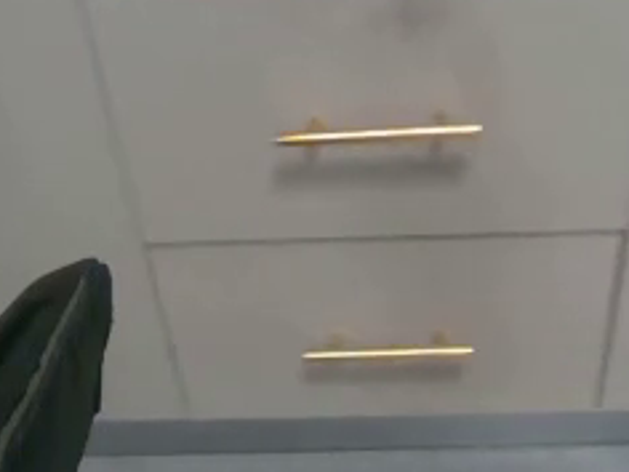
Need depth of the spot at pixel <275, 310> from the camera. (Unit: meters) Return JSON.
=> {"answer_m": 0.814}
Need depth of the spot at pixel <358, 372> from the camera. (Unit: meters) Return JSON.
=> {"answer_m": 0.861}
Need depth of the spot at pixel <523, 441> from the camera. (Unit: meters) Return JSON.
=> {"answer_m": 0.881}
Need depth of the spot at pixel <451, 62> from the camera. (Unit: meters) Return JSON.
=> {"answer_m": 0.651}
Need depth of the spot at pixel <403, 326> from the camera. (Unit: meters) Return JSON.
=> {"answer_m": 0.816}
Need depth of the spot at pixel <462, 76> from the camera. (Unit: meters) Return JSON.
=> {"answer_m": 0.656}
